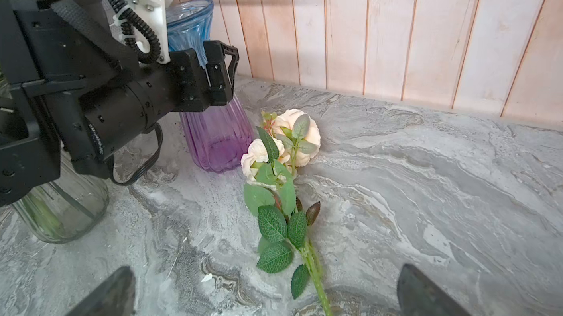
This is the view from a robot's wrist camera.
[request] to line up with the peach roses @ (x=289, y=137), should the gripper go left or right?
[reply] right
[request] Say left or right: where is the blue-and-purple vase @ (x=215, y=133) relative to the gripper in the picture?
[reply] left
